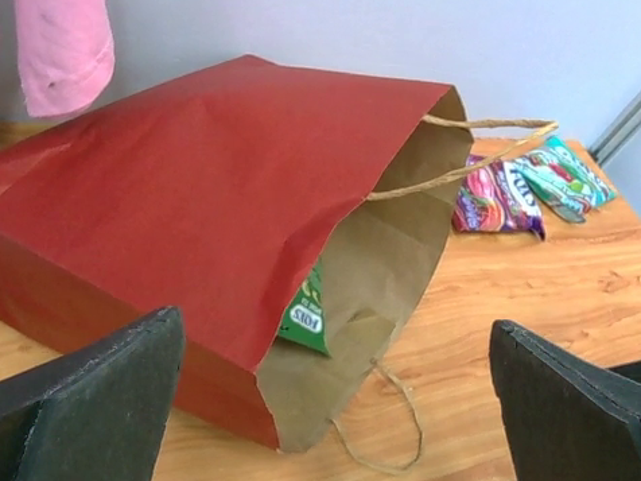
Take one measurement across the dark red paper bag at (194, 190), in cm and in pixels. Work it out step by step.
Real span ≈ 33.1 cm
Opposite edges: (58, 126), (419, 296)
Apparent span = √((419 − 58)² + (296 − 126)²) = 399 px
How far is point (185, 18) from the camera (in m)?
0.495
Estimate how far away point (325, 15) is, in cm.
54.3
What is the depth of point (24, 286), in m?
0.334
